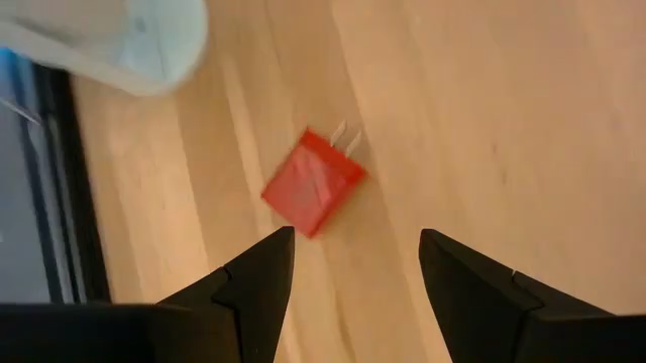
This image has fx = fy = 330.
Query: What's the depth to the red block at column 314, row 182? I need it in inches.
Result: 8.0in
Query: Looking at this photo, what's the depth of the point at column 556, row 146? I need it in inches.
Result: 7.6in
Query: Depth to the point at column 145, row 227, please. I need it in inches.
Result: 10.5in
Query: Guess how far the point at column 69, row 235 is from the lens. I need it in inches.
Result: 10.5in
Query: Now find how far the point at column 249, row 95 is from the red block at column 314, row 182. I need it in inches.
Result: 3.7in
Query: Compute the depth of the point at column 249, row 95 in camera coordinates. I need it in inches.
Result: 9.7in
